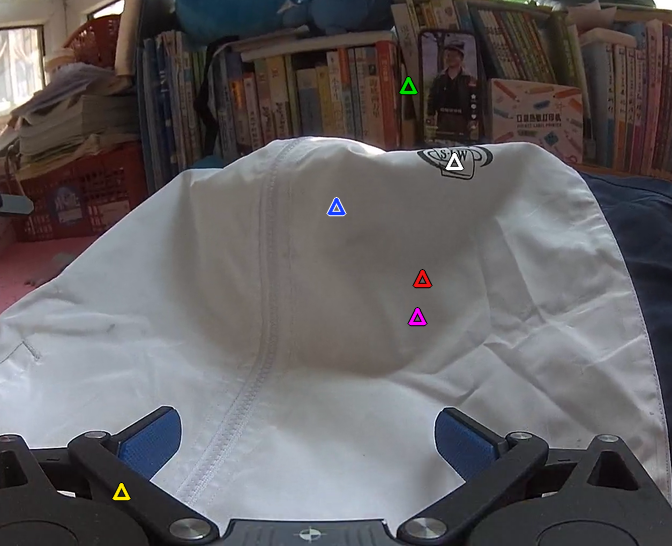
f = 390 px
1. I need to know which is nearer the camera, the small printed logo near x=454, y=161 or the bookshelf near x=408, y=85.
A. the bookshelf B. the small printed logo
B
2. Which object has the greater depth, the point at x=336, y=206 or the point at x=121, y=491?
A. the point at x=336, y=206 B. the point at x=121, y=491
A
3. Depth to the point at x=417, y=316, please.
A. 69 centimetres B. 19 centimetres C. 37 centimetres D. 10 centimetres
B
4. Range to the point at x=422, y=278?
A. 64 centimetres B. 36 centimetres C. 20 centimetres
C
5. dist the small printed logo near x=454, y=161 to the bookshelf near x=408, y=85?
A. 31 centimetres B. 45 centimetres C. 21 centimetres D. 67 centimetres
A
